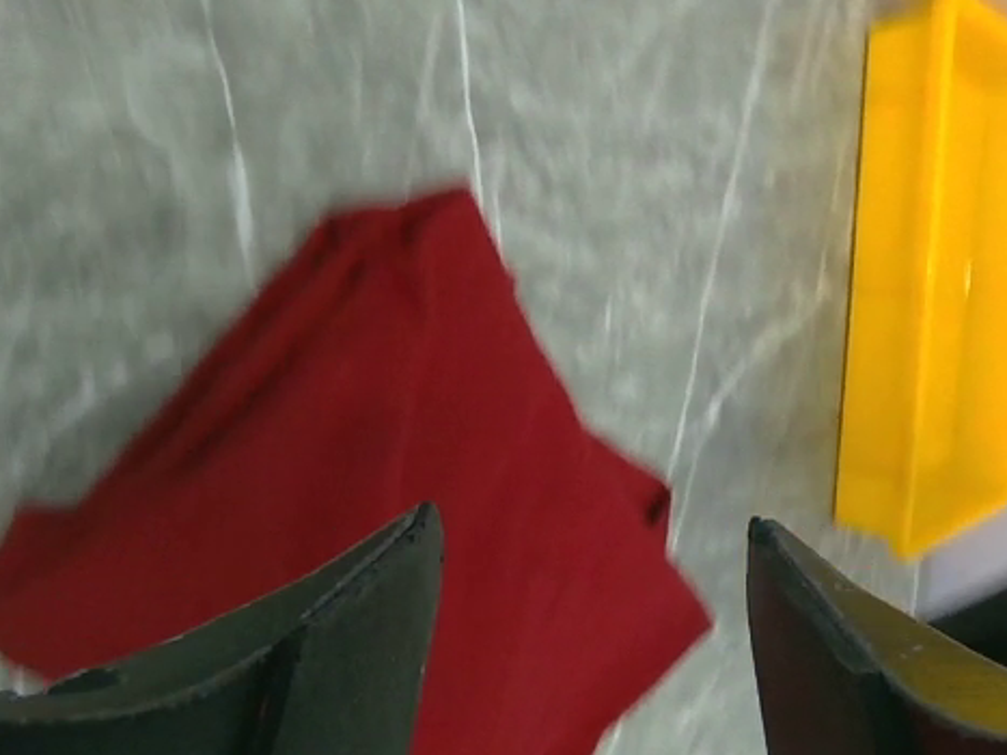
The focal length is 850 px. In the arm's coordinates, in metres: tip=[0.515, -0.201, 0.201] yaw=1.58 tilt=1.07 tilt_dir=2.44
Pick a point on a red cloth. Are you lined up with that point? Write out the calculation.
Red cloth: pixel (382, 382)
Spot straight below the gripper: (192, 432)
Offset right in the picture ≈ 0.065 m
Offset up in the picture ≈ 0.010 m
Picture right, in the arm's axes = (cos(yaw), sin(yaw)) = (cos(1.58), sin(1.58)) = (-0.009, 1.000)
Picture up, in the arm's axes = (-sin(yaw), cos(yaw)) = (-1.000, -0.009)
Move = offset right × picture right + offset up × picture up = 0.065 × (-0.009, 1.000) + 0.010 × (-1.000, -0.009) = (-0.011, 0.065) m
Goal = tip + move = (0.515, -0.201) + (-0.011, 0.065) = (0.504, -0.136) m
Distance to move = √((-0.011)² + 0.065²) = 0.066 m
Lined up (within 0.02 m)? 0.066 ≥ 0.02, so no
